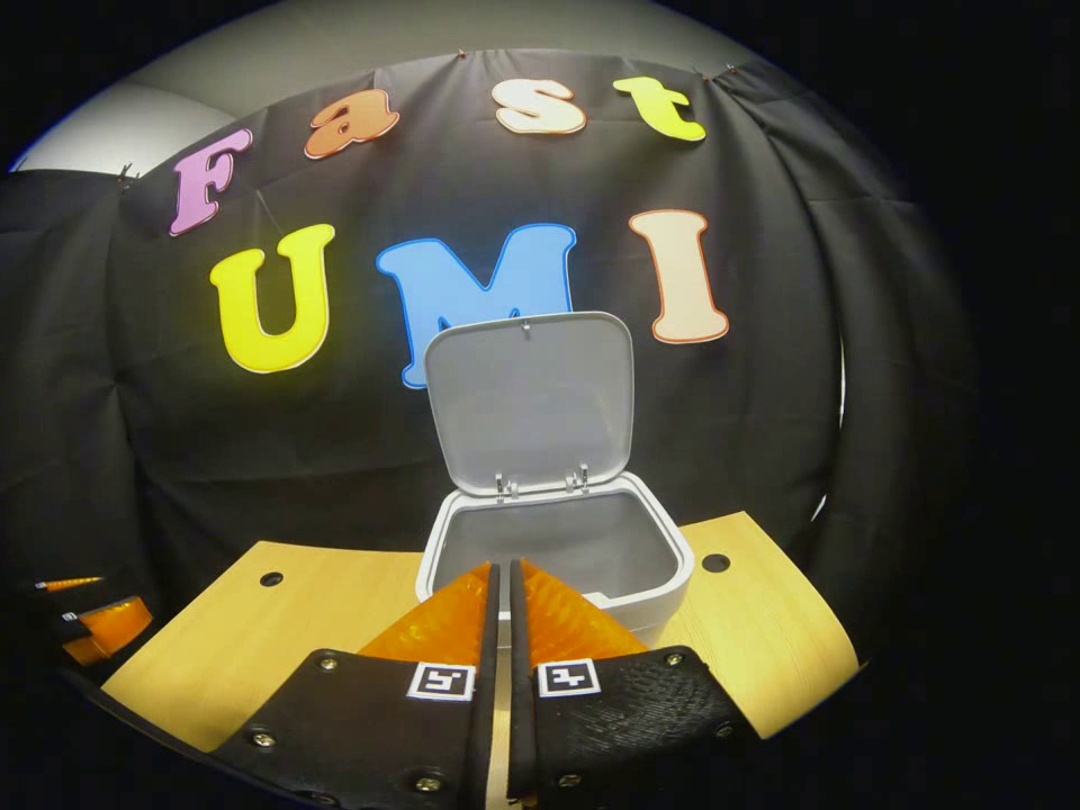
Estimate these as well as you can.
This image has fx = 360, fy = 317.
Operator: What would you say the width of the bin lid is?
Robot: 20.7 centimetres
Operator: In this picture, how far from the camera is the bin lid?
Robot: 34.3 centimetres
